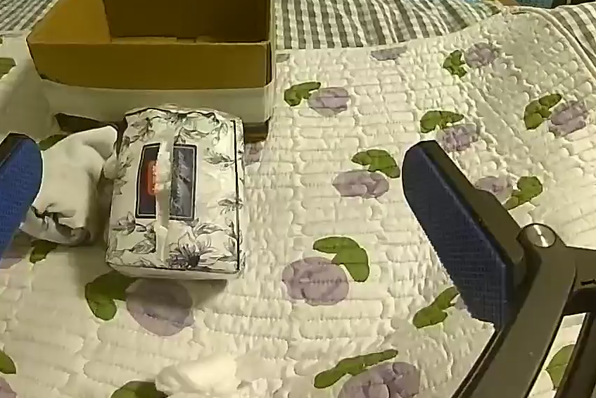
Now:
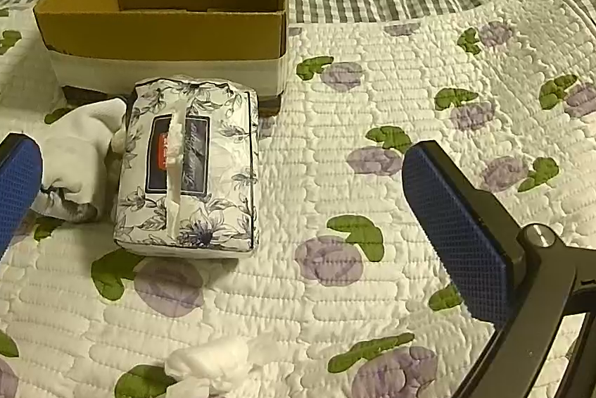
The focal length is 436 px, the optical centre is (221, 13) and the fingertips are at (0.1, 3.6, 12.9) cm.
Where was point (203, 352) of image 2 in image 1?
[193, 368]
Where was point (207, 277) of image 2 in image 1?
[197, 297]
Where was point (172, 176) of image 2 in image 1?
[161, 202]
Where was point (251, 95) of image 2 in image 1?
[237, 123]
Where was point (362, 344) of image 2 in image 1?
[348, 360]
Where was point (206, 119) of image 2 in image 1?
[193, 147]
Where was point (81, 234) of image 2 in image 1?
[75, 257]
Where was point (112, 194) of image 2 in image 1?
[104, 218]
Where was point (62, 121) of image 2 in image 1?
[56, 148]
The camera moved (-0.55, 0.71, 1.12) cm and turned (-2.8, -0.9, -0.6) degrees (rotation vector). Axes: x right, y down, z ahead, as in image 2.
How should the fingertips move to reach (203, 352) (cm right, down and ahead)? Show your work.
Match in image 1: (193, 368)
Lens distortion: too large to triangulate
Estimated depth ≈ 16.9 cm
Right of the camera ≈ -0.9 cm
Down from the camera ≈ 17.0 cm
Offset = (right, down, depth) - fingertips = (-0.9, 17.0, 16.9) - (0.1, 3.6, 12.9) = (-1.0, 13.4, 4.0) cm
Would closing now pinch that exact spot? no
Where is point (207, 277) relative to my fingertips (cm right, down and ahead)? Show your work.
Match in image 1: (197, 297)
Lens distortion: too large to triangulate
Estimated depth ≈ 24.7 cm
Right of the camera ≈ -0.9 cm
Down from the camera ≈ 17.2 cm
Offset = (right, down, depth) - fingertips = (-0.9, 17.2, 24.7) - (0.1, 3.6, 12.9) = (-1.0, 13.6, 11.8) cm
Would closing now pinch that exact spot? no
